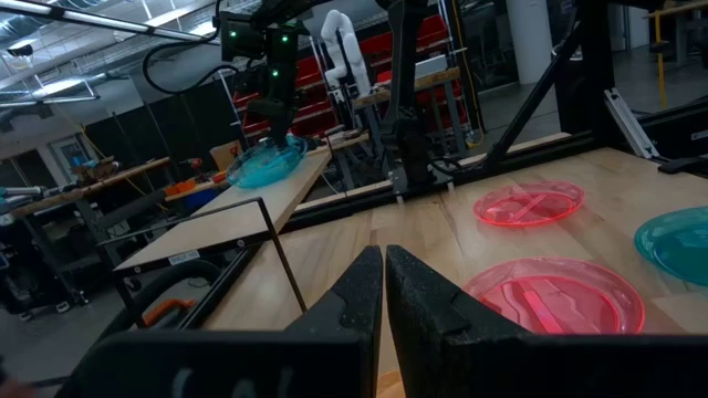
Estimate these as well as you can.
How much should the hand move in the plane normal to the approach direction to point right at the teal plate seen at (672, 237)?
12.8 inches to the right; 4.2 inches down
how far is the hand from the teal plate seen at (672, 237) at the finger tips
16.7 inches
